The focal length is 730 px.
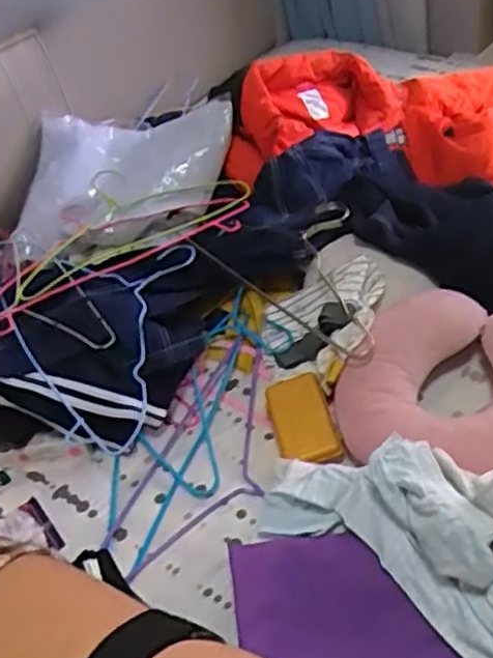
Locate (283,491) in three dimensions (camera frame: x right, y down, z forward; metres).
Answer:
(0.042, 0.182, 0.841)

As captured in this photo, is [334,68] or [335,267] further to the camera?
[334,68]

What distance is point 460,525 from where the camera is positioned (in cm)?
67.7

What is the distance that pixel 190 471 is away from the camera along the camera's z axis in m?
0.937

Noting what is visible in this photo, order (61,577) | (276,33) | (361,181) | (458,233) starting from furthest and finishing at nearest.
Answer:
(276,33) → (361,181) → (458,233) → (61,577)

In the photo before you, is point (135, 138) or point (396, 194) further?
point (135, 138)

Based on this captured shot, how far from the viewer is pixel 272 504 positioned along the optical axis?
2.770 ft

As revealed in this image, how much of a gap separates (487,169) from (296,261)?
39.9 cm

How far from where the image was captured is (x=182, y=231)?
110.3 cm

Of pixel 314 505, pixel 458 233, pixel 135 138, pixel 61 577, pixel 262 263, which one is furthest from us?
pixel 135 138

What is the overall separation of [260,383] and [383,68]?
1.031 meters

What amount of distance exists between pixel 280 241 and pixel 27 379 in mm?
411

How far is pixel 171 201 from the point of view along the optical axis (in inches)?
44.89

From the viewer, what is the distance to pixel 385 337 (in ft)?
3.075

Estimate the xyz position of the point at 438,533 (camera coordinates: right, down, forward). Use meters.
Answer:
(0.178, 0.188, 0.690)

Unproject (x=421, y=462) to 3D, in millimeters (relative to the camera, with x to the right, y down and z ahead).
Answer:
(175, 133, 743)

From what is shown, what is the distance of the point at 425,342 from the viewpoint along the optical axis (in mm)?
926

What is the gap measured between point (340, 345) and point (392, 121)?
55.5 centimetres

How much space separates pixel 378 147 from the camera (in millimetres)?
1257

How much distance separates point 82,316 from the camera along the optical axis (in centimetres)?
102.1

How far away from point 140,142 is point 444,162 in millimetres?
535

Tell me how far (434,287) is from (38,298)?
0.541 metres

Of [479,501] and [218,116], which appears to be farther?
[218,116]
